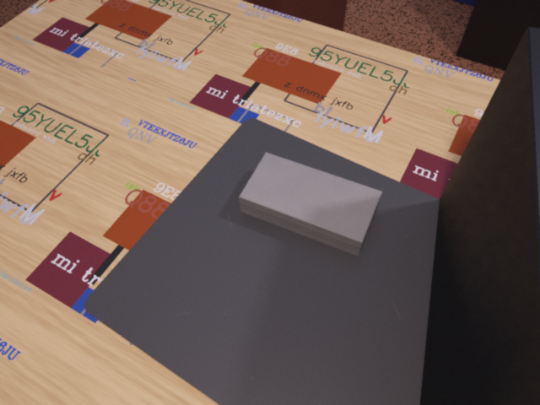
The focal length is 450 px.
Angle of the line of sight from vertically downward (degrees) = 34
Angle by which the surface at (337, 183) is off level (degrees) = 0
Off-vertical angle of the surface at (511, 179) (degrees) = 0
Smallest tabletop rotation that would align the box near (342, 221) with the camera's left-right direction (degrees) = 25
